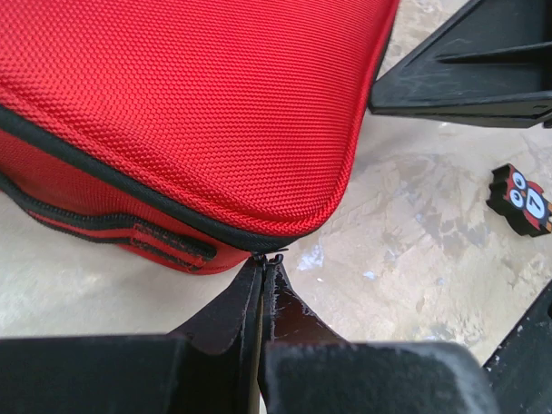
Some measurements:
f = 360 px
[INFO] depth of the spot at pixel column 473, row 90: 16 centimetres
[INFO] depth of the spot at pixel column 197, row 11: 13 centimetres
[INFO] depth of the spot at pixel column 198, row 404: 5 centimetres
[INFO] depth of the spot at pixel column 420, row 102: 16 centimetres
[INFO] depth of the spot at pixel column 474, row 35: 16 centimetres
